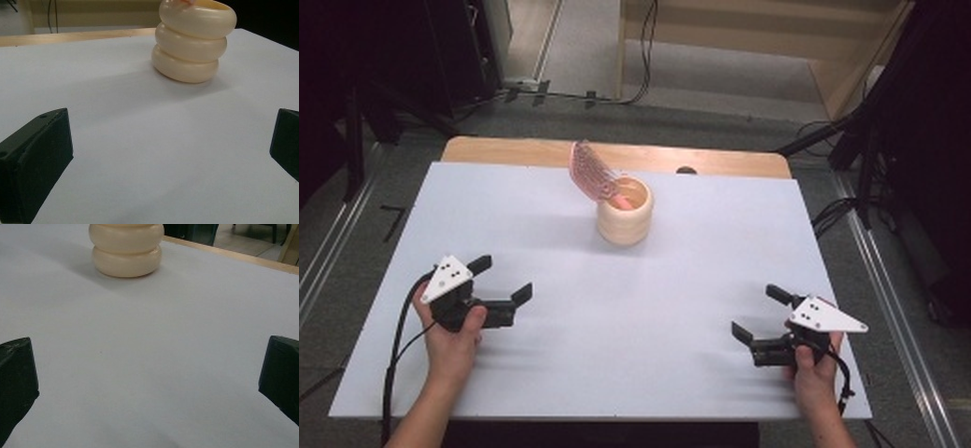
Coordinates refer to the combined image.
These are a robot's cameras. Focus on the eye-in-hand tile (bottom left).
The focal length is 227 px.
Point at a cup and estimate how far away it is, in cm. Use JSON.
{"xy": [127, 249], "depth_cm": 28.7}
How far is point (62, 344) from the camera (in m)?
0.21
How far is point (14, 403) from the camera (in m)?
0.07
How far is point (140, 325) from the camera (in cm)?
23.2
